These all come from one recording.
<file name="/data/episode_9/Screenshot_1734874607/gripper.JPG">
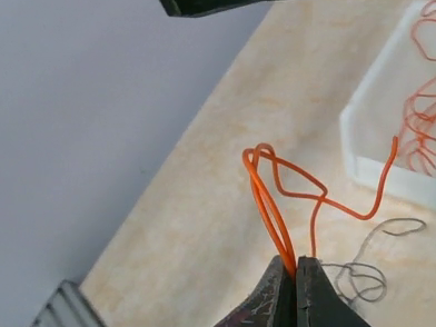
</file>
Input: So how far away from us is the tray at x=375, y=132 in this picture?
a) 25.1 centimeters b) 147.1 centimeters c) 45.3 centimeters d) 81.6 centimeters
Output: c
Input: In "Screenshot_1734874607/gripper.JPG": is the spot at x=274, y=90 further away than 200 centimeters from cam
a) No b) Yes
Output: a
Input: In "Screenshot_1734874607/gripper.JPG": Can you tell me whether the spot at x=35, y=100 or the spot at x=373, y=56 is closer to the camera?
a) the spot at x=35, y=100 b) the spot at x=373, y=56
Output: b
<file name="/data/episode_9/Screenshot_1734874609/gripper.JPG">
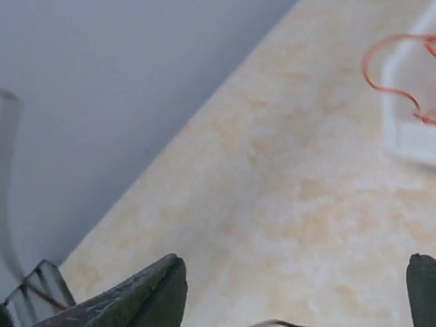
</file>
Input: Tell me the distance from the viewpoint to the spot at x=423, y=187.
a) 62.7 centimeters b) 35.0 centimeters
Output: b
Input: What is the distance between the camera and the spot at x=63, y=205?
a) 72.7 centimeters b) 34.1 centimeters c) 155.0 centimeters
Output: a
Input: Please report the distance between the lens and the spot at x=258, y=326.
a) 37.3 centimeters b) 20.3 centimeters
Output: a
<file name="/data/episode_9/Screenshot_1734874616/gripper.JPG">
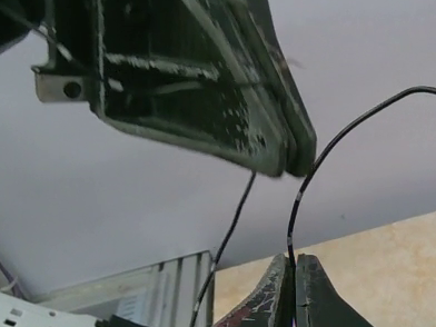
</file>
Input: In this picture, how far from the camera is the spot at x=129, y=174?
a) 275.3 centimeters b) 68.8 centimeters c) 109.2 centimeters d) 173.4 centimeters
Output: b
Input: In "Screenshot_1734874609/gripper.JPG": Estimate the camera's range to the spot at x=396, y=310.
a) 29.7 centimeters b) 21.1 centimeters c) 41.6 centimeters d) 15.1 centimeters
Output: a
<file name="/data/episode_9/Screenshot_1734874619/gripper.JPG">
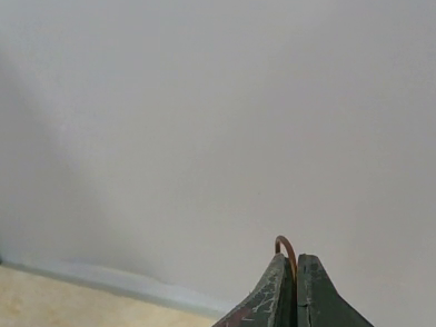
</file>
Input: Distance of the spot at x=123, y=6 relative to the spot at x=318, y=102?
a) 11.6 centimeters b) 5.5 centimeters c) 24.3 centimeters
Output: c
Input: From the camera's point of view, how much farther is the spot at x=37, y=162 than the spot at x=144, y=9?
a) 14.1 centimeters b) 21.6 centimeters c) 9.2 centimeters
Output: b
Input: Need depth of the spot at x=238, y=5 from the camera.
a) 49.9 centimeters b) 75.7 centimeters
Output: a
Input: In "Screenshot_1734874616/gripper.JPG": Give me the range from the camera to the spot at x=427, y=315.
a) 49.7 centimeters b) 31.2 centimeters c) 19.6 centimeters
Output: a
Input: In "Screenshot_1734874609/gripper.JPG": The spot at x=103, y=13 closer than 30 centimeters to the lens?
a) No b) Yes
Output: a
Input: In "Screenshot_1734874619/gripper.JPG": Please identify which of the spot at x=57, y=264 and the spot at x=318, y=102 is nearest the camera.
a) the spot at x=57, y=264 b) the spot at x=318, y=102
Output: b
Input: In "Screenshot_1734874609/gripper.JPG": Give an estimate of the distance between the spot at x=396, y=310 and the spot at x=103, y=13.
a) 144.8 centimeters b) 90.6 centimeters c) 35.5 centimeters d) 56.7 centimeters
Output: d
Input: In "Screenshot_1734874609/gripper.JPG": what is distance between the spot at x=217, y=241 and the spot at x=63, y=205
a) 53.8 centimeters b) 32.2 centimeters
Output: b
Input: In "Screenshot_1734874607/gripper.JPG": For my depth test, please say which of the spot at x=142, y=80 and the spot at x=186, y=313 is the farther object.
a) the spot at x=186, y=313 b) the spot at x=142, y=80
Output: b
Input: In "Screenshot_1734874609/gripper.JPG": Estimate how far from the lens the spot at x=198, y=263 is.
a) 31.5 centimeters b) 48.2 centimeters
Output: b
